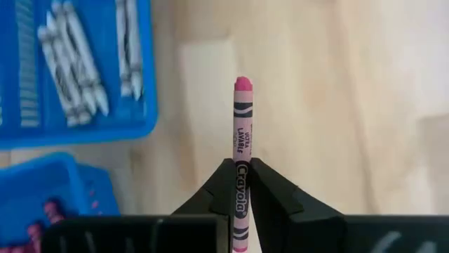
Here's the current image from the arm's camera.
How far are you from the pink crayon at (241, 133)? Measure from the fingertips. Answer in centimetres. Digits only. 2.0
